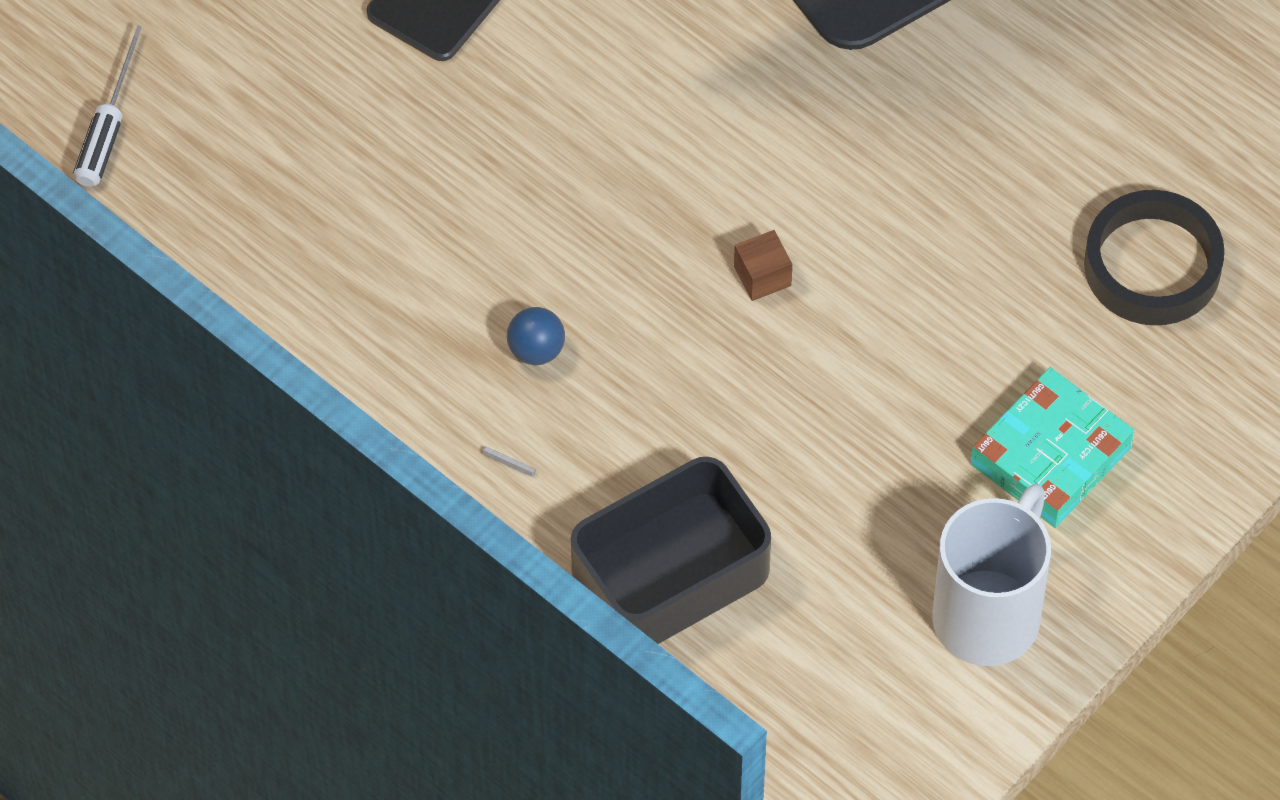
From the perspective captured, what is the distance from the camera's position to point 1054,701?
326.8 centimetres

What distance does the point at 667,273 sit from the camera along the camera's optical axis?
3425 mm

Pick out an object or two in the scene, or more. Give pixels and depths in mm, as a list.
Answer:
- ball (535, 336): 3359 mm
- screwdriver (102, 133): 3457 mm

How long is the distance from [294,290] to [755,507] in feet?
1.222

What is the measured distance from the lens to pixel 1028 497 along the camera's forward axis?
3240 mm

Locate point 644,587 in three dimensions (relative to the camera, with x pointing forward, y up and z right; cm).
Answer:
(330.5, -12.5, 0.3)

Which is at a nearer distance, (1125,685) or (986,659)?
(986,659)

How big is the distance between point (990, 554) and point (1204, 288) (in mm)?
256

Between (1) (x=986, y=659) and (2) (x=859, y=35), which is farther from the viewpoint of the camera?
(2) (x=859, y=35)

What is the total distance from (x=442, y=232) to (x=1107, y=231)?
459 mm

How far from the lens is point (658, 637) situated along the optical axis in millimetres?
3280

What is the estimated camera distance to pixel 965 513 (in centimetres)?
322.5

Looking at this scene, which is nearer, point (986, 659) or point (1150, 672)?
point (986, 659)

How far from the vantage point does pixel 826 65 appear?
3.507 m

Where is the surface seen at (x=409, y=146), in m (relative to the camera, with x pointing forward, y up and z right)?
(3.475, 0.177, -0.161)

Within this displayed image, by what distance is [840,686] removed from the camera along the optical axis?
3.273 m

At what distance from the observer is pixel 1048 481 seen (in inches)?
130.53

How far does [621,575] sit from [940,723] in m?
0.235
